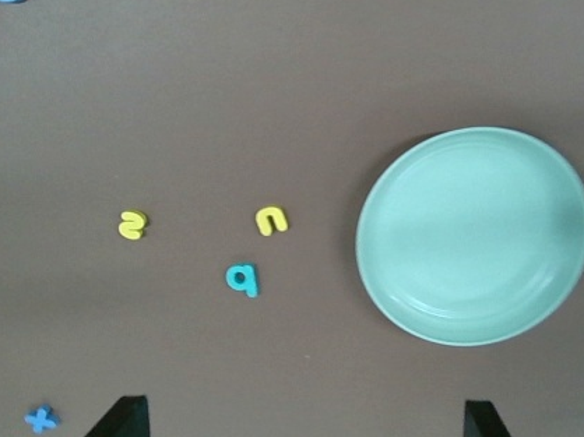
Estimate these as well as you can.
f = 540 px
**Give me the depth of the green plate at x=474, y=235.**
464 millimeters.

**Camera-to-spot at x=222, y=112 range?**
451 millimeters.

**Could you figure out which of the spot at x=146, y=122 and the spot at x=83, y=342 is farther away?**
The spot at x=83, y=342.

